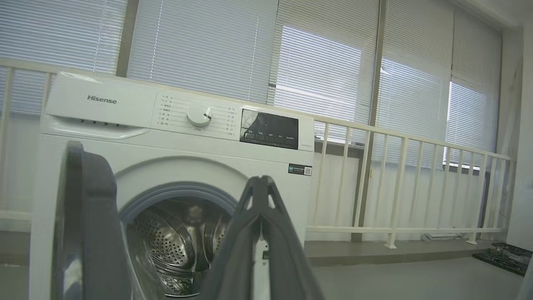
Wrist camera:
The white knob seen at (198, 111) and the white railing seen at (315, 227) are 1.183 metres apart.
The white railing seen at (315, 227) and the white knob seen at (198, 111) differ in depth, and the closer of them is the white knob.
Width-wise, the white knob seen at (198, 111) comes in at 0.050 metres.
